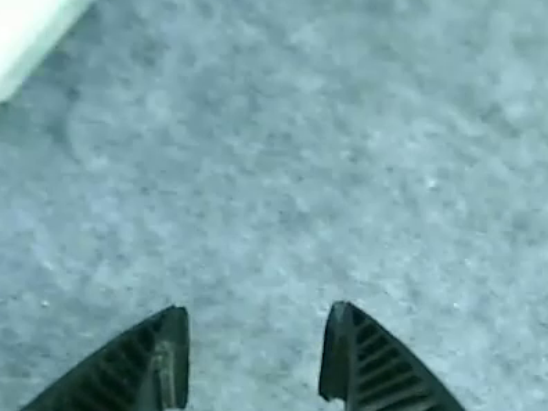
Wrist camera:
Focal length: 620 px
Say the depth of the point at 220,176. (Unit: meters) 0.144 meters.
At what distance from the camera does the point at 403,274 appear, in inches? 6.1 inches.
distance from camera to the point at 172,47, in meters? 0.136 meters.
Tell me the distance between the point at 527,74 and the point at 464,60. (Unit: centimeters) 1.5 centimeters.
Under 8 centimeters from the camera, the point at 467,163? No.
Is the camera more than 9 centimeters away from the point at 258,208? Yes.
